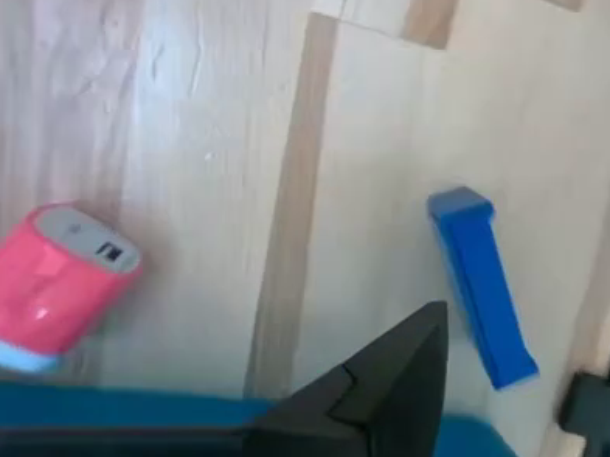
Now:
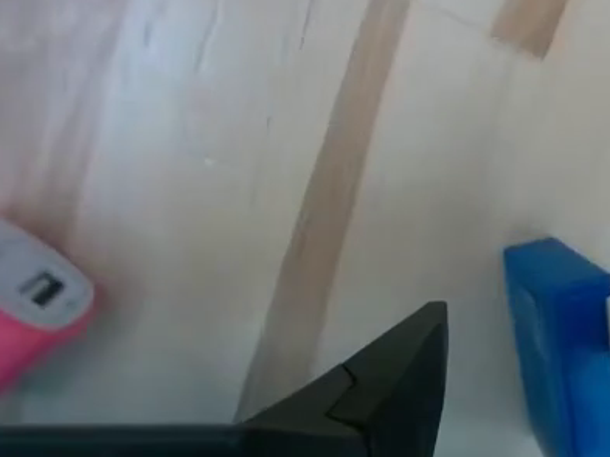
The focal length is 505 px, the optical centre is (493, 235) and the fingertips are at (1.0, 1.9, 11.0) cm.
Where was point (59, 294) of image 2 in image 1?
[120, 256]
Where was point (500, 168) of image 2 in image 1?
[423, 138]
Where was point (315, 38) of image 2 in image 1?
[272, 63]
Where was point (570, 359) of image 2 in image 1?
[476, 266]
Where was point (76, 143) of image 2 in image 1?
[115, 153]
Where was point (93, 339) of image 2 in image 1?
[145, 296]
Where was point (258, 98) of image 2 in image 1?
[237, 111]
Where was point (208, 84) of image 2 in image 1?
[200, 105]
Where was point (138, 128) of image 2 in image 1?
[156, 139]
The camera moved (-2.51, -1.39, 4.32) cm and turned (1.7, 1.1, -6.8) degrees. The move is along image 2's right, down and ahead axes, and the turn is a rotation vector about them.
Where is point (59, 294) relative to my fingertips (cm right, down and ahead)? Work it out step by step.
Same point in image 1: (120, 256)
Lens distortion: small
Without the rotation = (120, 256) rotated by (-1.7, -1.1, 6.8) degrees = (104, 226)
Disparity in y = 226 - 294 = -68 px
Pixels from centre = 226 - 235 = -9 px
Depth = (focal length * move down - pixels from centre * move ahead) / disparity = (505 * (-1.39) - (-9) * 4.32) / (-68) = (-701.95 - (-38.88)) / (-68) = -663.07 / (-68) = 9.8 cm
Right of the camera = (x - centre x) * depth / focal length = (59 - 493) * 9.8 / 505 = -8.4 cm
Down from the camera = (y - centre y) * depth / focal length = (294 - 235) * 9.8 / 505 = 1.1 cm
Offset = (right, down, depth) - fingertips = (-8.4, 1.1, 9.8) - (1.0, 1.9, 11.0) = (-9.4, -0.8, -1.2) cm
Would the fingertips close on that exact spot? no
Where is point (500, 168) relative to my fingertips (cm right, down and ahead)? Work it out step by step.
Same point in image 1: (423, 138)
Lens distortion: small
Without the rotation = (423, 138) rotated by (-1.7, -1.1, 6.8) degrees = (425, 145)
Disparity in x = 425 - 500 = -75 px
Pixels from centre = 425 - 493 = -68 px
Depth = (focal length * move right - pixels from centre * move ahead) / disparity = (505 * (-2.51) - (-68) * 4.32) / (-75) = (-1267.55 - (-293.76)) / (-75) = -973.79 / (-75) = 13.0 cm
Right of the camera = (x - centre x) * depth / focal length = (500 - 493) * 13.0 / 505 = 0.2 cm
Down from the camera = (y - centre y) * depth / focal length = (168 - 235) * 13.0 / 505 = -1.7 cm
Offset = (right, down, depth) - fingertips = (0.2, -1.7, 13.0) - (1.0, 1.9, 11.0) = (-0.8, -3.6, 2.0) cm
Would the fingertips close on that exact spot? no
